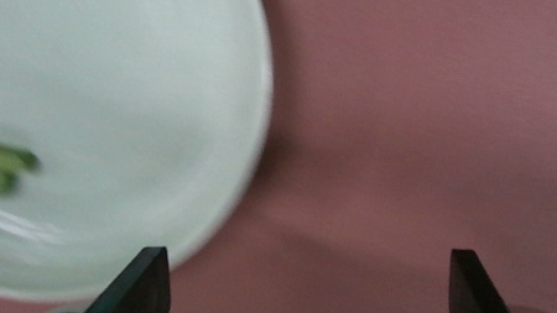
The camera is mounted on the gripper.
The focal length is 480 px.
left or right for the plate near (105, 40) left
